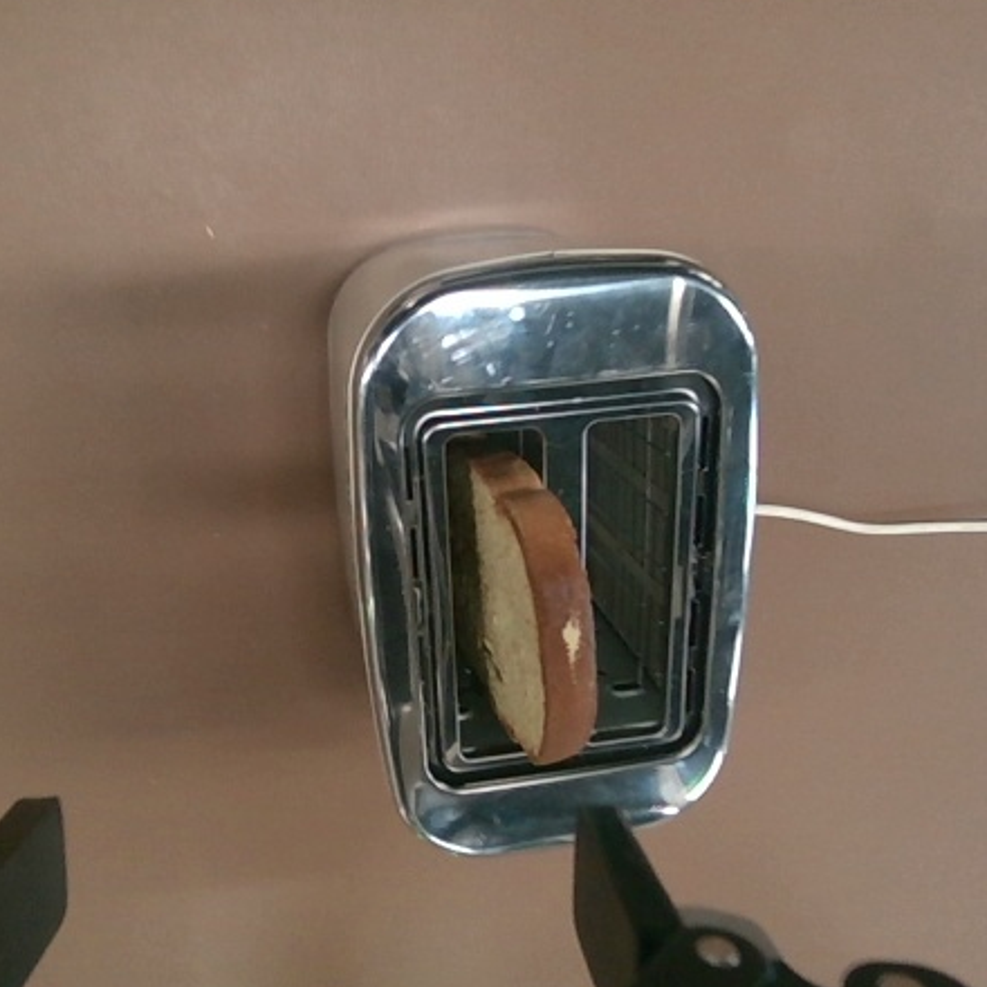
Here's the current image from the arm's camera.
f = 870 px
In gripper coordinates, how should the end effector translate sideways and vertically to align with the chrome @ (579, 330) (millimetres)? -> Shift 80 mm to the right and 105 mm up.
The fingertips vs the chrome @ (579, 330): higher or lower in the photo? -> In the photo, the fingertips appear lower than the chrome @ (579, 330).
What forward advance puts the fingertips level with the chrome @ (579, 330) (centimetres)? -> 15.3 cm in the pointing direction.
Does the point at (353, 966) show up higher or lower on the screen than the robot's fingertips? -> In the image, the point at (353, 966) appears lower than the robot's fingertips.
